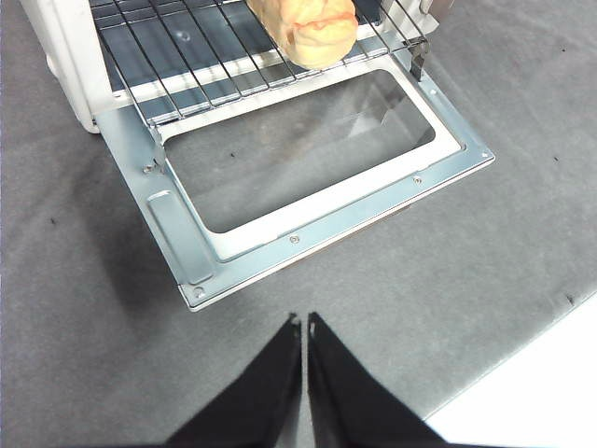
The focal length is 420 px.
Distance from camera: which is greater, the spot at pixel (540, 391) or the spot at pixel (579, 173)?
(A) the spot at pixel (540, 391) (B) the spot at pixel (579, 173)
(B) the spot at pixel (579, 173)
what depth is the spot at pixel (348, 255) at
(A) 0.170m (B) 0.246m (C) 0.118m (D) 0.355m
(D) 0.355m
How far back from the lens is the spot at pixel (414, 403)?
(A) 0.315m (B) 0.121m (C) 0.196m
(A) 0.315m
